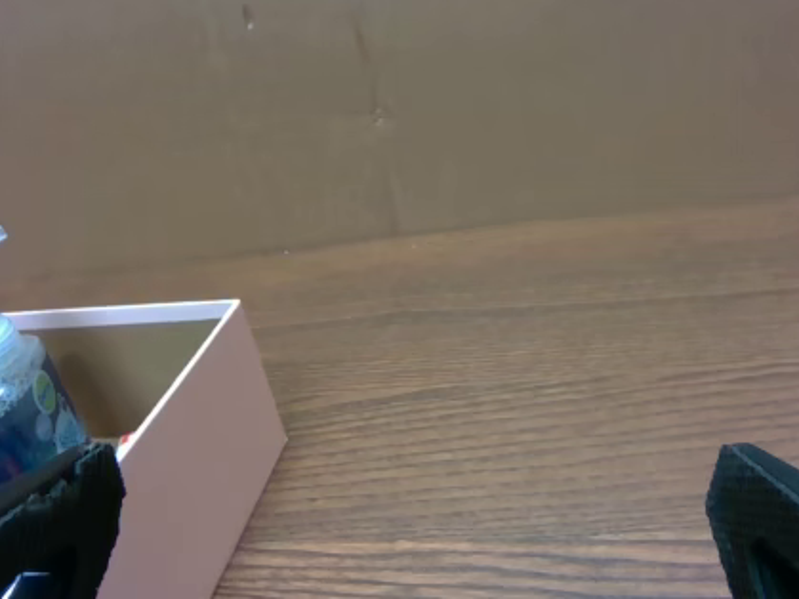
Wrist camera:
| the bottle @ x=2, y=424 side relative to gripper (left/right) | left |
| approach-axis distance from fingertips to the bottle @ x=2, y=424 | 0.167 m |
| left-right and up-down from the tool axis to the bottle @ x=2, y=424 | left: 0.200 m, down: 0.132 m |
